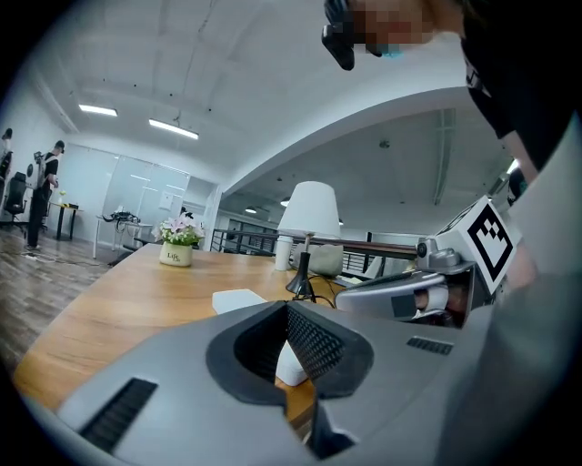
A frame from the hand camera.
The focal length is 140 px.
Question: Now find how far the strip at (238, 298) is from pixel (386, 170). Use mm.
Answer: Somewhere around 3885 millimeters.

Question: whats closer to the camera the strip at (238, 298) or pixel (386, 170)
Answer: Pretty sure it's the strip at (238, 298).

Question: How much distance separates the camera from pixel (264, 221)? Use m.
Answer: I'd say 6.170 meters.

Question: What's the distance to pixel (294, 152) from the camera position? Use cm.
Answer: It's roughly 174.8 centimeters from the lens.

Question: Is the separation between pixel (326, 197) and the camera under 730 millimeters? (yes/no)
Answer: Yes.

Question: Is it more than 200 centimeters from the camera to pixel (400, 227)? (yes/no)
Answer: Yes.

